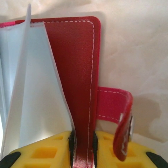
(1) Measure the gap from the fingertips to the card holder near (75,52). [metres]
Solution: Around 0.057 m
